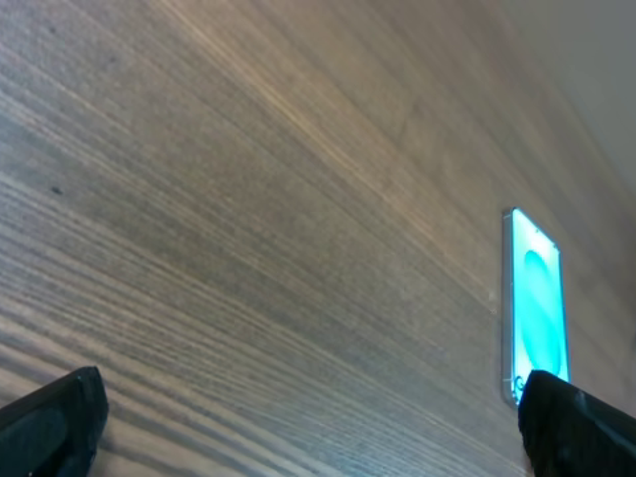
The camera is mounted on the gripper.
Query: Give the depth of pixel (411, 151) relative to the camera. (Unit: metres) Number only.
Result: 0.263
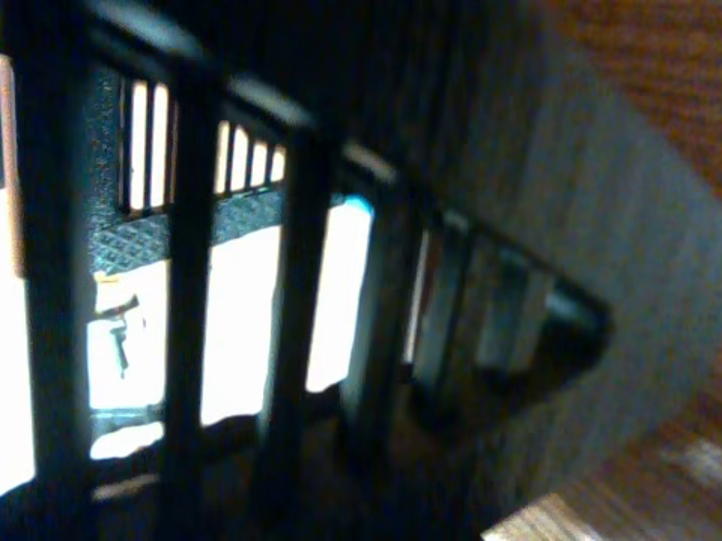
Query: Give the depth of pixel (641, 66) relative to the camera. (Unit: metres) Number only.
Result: 0.065
